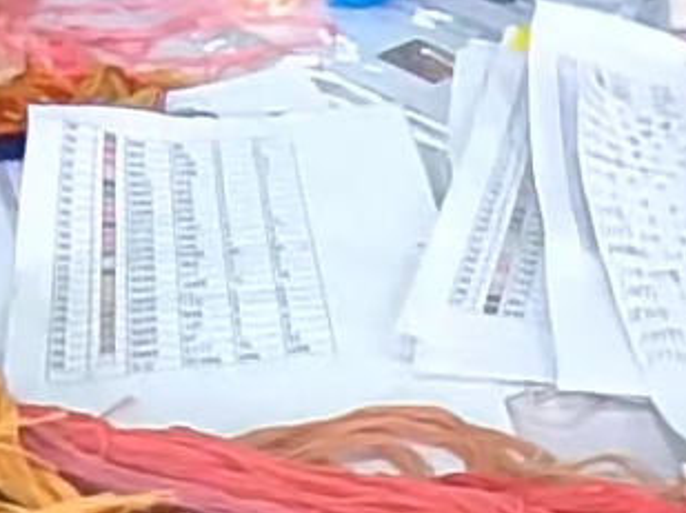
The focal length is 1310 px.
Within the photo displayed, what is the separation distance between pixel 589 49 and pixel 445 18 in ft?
0.434

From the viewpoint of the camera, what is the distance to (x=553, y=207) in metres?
0.643

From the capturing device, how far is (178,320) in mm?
595

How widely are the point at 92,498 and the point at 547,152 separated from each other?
323 mm

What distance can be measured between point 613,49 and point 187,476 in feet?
1.346

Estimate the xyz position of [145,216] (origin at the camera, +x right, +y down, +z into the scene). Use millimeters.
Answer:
(-99, -20, 660)

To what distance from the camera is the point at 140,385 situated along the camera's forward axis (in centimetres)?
55.5

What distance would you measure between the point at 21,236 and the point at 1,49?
0.179 meters

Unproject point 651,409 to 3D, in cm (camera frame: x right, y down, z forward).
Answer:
(12.7, 6.3, 53.2)

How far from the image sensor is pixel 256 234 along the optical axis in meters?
0.650

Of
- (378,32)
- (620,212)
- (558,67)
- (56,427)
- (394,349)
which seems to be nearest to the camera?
(56,427)

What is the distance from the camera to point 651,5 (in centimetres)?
81.5

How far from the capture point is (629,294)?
0.592m

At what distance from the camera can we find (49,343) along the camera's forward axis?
583mm

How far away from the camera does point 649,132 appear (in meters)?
0.713

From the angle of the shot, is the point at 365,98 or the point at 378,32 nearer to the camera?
the point at 365,98

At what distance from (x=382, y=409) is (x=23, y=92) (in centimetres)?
33.0

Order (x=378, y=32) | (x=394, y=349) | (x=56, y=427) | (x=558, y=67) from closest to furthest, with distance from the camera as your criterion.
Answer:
(x=56, y=427), (x=394, y=349), (x=558, y=67), (x=378, y=32)

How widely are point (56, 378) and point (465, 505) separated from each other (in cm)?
19.4

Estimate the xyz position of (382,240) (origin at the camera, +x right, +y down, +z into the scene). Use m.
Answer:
(0.020, -0.008, 0.634)

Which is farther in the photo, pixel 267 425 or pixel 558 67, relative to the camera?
pixel 558 67

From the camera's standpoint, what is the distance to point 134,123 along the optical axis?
71.4cm
